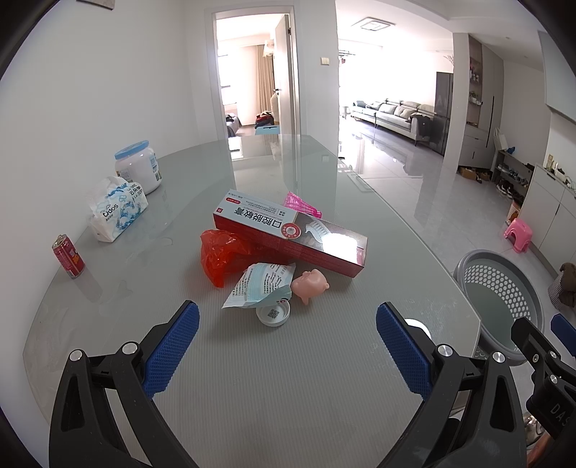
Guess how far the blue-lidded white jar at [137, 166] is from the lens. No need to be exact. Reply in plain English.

It's roughly 51 cm from the lens.

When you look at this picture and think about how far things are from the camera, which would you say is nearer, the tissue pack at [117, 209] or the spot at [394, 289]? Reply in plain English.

I'd say the spot at [394, 289].

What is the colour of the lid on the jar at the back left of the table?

Blue

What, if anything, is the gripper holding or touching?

Nothing; it is empty

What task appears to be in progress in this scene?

A gripper appears to be clearing or sorting assorted items on a table.

